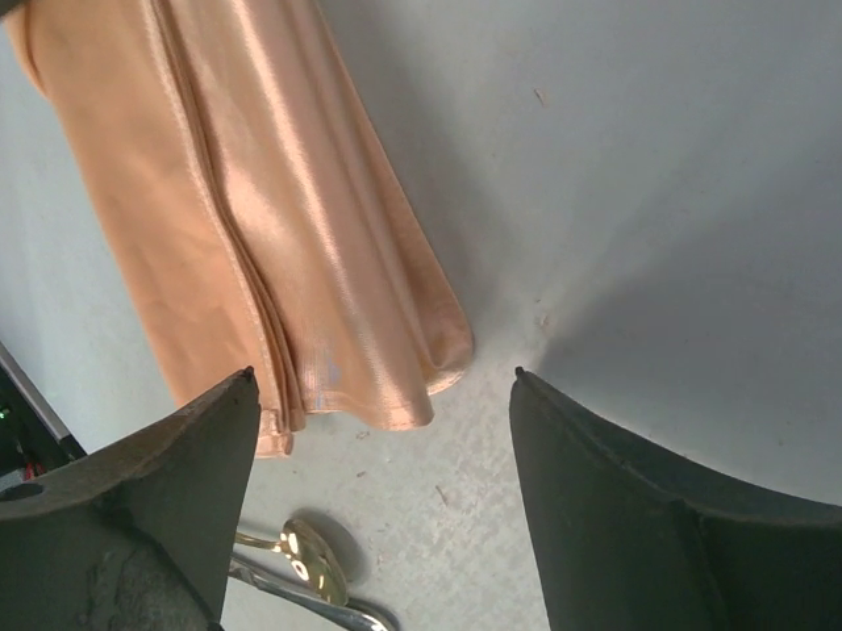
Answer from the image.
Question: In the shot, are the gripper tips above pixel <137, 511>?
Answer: Yes.

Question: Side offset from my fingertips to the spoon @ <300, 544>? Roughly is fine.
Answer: Left by 4 centimeters.

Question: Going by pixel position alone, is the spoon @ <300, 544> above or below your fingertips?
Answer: Below.

